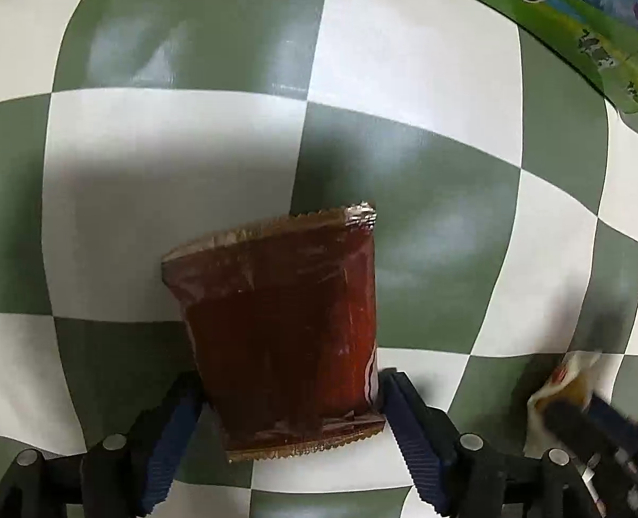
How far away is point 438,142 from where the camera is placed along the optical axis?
0.340 feet

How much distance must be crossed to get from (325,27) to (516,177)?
0.308ft

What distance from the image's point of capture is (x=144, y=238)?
3.57 inches

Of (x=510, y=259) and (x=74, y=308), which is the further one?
(x=510, y=259)

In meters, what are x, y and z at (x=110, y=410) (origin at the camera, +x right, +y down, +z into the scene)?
(-0.085, 0.061, 0.102)

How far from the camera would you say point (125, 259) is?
0.298 feet

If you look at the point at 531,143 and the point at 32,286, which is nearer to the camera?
the point at 32,286

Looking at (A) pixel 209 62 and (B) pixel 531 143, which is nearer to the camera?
(A) pixel 209 62

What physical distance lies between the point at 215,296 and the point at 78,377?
76mm

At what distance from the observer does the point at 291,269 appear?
87mm

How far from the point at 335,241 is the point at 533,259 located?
0.10 metres

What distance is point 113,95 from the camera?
75 mm

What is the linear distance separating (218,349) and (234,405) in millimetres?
21

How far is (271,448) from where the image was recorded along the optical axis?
0.317 ft

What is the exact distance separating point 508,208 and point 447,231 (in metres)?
0.03

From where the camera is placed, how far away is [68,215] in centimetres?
8.2

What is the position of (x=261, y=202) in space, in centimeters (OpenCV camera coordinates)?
(-1.7, -1.7, 9.6)

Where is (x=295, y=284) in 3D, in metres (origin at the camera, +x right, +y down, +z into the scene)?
(-0.006, 0.007, 0.088)

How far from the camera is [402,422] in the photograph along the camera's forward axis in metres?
0.09

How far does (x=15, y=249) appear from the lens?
0.08 meters

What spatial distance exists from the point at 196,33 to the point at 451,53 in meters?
0.09
